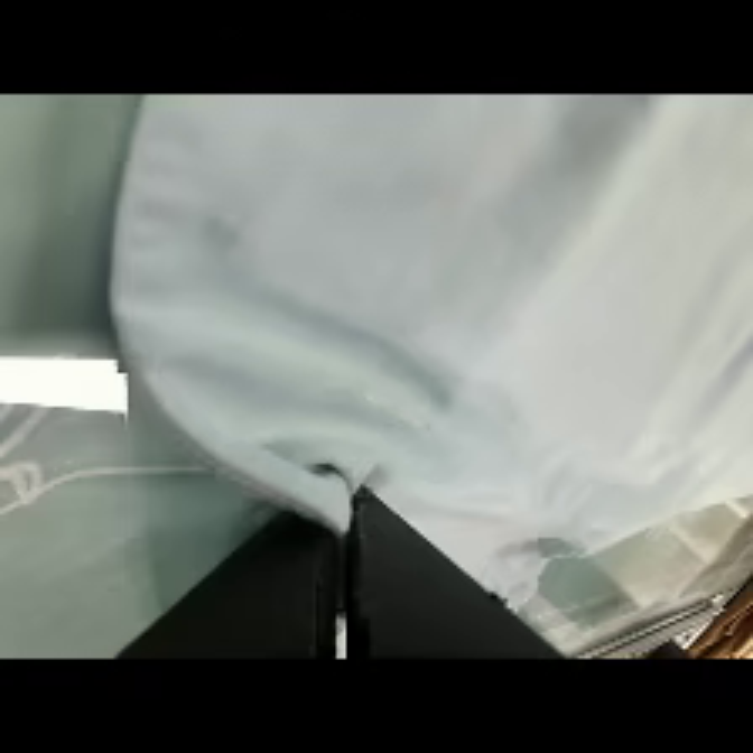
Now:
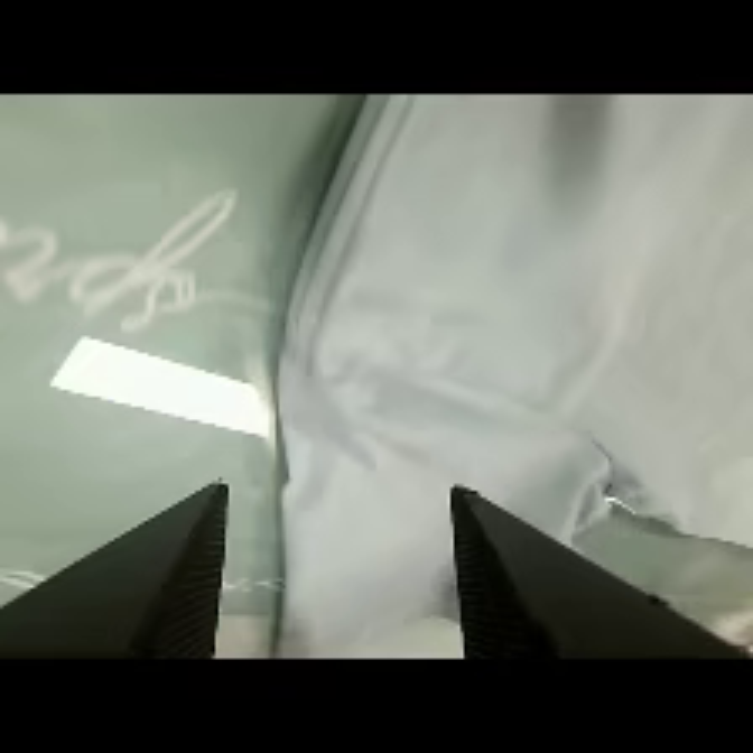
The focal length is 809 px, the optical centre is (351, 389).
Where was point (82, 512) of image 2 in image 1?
out of view
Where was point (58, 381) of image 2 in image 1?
out of view
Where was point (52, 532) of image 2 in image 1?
out of view
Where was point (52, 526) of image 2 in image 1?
out of view
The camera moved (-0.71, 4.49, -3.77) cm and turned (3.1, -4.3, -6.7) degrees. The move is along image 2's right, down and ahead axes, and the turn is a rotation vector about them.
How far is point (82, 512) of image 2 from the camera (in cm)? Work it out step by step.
In image 1: out of view, so can't triangulate
Estimated depth ~ 24.8 cm
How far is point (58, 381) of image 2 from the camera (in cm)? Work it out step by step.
In image 1: out of view, so can't triangulate
Estimated depth ~ 21.2 cm
